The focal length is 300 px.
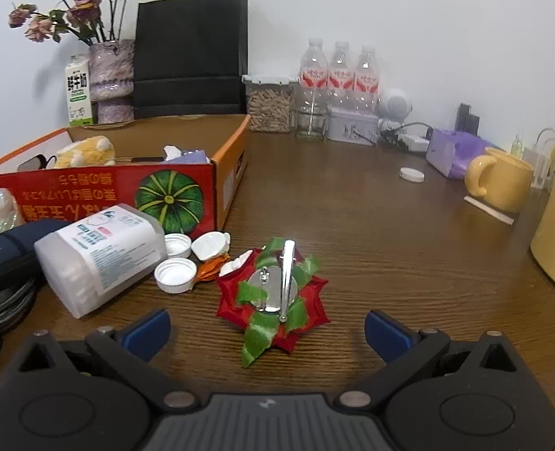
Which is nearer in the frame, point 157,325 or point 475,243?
point 157,325

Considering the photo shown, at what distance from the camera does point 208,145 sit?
0.429 meters

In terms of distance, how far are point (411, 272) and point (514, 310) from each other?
0.342ft

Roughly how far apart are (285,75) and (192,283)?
62.8 centimetres

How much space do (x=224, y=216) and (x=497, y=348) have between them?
0.763ft

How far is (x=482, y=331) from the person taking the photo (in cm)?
17.0

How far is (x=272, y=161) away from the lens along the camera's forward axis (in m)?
0.449

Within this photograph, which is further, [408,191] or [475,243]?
[408,191]

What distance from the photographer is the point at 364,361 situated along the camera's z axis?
0.505 ft

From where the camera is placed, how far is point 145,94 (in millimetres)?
594

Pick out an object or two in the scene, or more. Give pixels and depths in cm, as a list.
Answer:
- yellow mug (499,183): 35.8 cm

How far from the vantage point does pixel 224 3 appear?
0.489 m

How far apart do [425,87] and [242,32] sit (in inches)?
18.49

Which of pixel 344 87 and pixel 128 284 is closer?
pixel 128 284

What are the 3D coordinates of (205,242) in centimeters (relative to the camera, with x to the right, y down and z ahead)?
(-5.5, 1.3, 22.8)

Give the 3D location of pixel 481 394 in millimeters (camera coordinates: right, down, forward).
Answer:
(46, 36, 47)

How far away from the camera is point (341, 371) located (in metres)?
0.149

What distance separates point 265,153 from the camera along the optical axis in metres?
0.493
